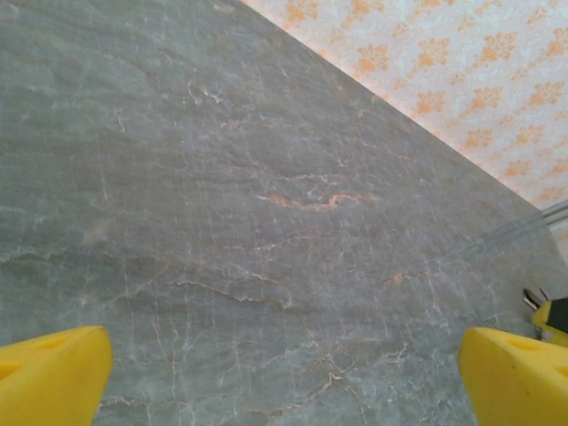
How far is the point at (415, 31) from me, looking through this camera in cm? 51.7
From the camera, how far is the point at (260, 293) in cm? 28.2
I want to know how far the point at (92, 98) is from the camera. Give it in cm. 27.8
Is distance camera to the point at (548, 374) smaller than 3 cm? No
What is the distance between the camera and the point at (330, 412) in cm? 26.7
